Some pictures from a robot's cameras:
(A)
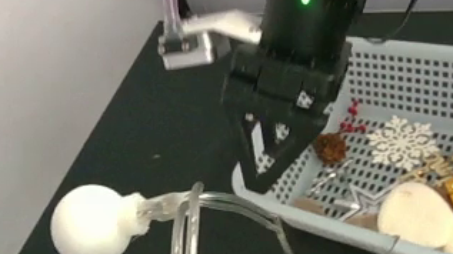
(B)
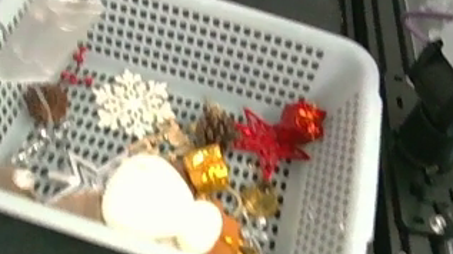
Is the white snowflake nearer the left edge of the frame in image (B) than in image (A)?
yes

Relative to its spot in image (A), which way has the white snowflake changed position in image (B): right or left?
left

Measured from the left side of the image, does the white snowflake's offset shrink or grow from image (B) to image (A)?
grow

